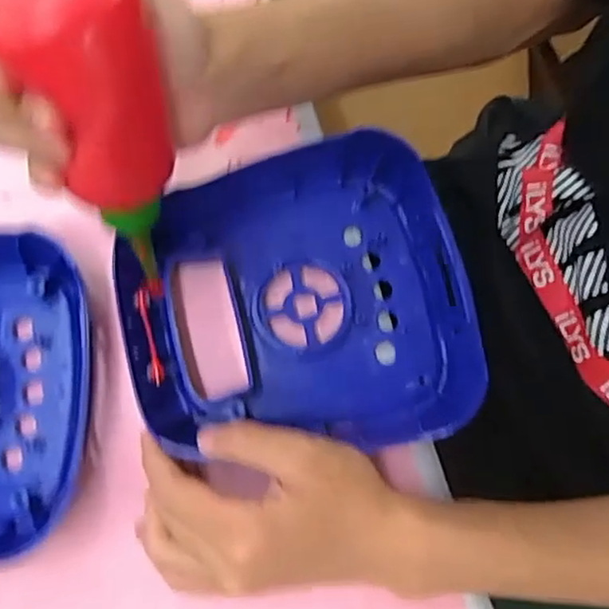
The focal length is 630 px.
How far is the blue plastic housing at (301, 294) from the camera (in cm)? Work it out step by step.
Endpoints: (115, 299), (474, 299)
Physical size ≈ 19.5 cm
Size in pixels = 474 - 115 = 359 px
Depth = focal length * physical size / size in pixels = 630 * 19.5 / 359 = 34.2 cm
